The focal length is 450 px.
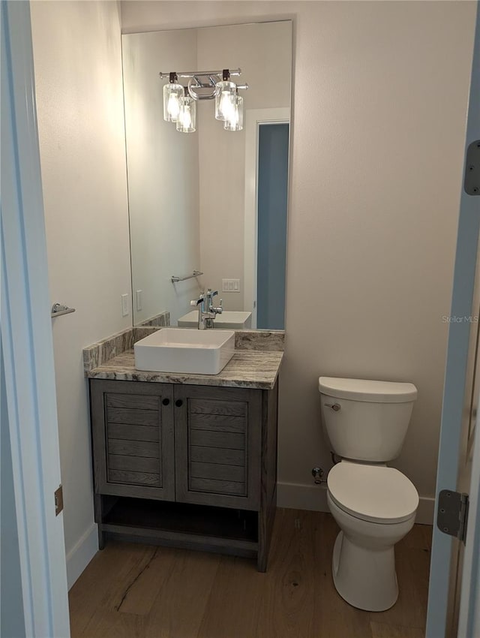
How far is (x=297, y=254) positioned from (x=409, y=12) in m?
1.16

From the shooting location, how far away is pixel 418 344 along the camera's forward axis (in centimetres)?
224

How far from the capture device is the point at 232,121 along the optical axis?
2.27 metres

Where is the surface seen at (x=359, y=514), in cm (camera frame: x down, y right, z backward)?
(73, 45, -171)

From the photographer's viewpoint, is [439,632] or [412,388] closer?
[439,632]

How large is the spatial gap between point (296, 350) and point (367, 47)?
4.78 feet

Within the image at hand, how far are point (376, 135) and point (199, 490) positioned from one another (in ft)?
5.93

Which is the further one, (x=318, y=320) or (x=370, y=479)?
(x=318, y=320)

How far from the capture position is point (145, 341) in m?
2.18

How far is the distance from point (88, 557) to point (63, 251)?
1.35 metres

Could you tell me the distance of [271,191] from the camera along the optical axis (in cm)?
228

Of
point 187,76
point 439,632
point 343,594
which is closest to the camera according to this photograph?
point 439,632

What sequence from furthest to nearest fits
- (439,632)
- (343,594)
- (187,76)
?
(187,76), (343,594), (439,632)

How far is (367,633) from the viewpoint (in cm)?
169

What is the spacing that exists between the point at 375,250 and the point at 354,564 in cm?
139

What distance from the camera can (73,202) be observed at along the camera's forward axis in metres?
1.83

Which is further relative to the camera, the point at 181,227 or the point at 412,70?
the point at 181,227

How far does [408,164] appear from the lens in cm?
212

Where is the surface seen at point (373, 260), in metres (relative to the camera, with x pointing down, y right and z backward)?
(-0.29, 0.65, -2.22)

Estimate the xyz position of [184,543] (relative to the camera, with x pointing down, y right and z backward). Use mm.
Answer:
(1041, -259, -2105)

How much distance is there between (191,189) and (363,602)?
2.04 m

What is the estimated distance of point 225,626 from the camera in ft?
5.62

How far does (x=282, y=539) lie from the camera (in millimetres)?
2223
